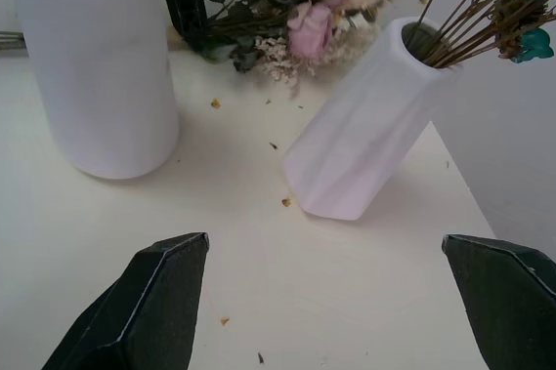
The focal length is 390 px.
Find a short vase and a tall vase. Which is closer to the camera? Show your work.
Short vase: pixel (96, 71), depth ≈ 18.1 cm
Tall vase: pixel (363, 139), depth ≈ 22.5 cm
Compare the depths: 18.1 < 22.5
Closer: short vase
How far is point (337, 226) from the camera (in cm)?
31.2
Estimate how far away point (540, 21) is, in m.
0.157
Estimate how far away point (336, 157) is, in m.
0.246
